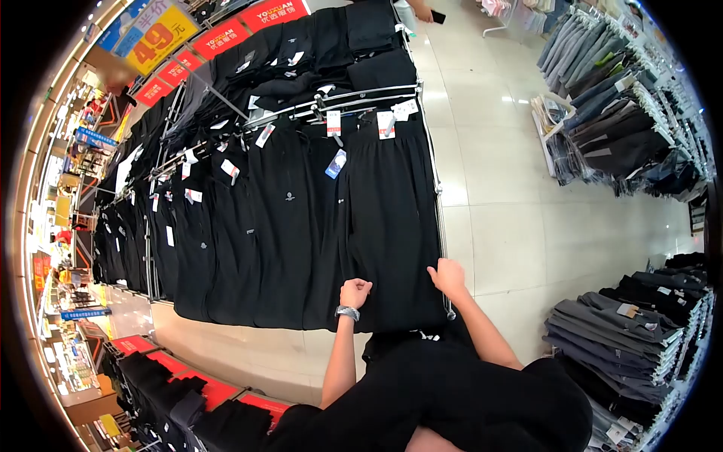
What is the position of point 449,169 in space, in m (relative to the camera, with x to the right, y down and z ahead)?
(0.558, -0.458, 1.515)

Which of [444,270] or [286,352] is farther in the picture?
[286,352]

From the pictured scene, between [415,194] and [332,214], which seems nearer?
[415,194]

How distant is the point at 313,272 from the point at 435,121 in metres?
1.486

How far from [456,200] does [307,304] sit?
118.7 cm

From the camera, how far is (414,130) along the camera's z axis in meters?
0.652

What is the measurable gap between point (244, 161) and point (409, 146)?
62.2cm

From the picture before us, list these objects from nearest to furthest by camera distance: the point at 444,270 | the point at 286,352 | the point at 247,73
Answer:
the point at 444,270 → the point at 247,73 → the point at 286,352

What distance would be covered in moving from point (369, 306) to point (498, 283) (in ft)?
3.923

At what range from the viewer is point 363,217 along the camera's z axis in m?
0.681

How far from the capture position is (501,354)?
0.388 meters

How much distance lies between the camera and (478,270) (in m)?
1.441

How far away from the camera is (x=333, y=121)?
0.715 metres

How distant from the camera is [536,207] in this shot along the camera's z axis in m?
1.423

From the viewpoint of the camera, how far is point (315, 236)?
2.533ft

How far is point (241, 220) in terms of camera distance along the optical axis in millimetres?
831

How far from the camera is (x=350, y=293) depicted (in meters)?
0.582

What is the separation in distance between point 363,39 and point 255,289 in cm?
110.7

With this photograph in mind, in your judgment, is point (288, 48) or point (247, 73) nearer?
point (247, 73)

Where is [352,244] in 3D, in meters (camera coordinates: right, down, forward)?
(-0.053, 0.030, 0.714)

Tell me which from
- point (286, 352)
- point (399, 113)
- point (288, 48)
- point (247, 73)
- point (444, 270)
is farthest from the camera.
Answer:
point (286, 352)

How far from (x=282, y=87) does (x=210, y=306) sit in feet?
2.980

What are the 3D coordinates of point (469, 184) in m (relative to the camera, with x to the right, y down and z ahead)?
(0.701, -0.356, 1.505)
